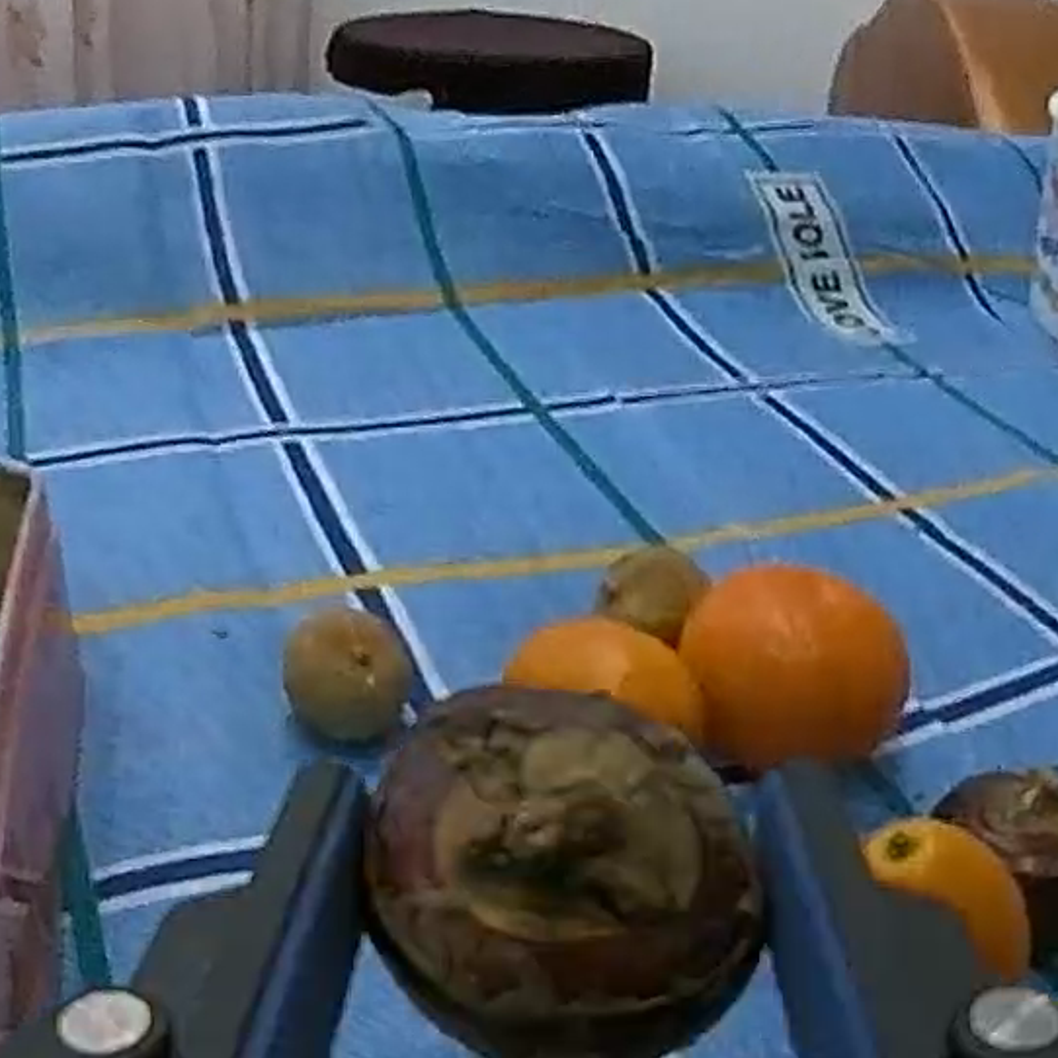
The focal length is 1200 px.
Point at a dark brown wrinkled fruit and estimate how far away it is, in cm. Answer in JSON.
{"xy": [569, 908], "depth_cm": 10.0}
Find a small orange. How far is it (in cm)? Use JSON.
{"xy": [590, 652], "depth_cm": 21.5}
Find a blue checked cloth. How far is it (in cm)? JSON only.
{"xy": [297, 352], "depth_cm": 37.8}
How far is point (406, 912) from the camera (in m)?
0.103
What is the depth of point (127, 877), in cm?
19.2
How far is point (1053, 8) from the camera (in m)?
1.436
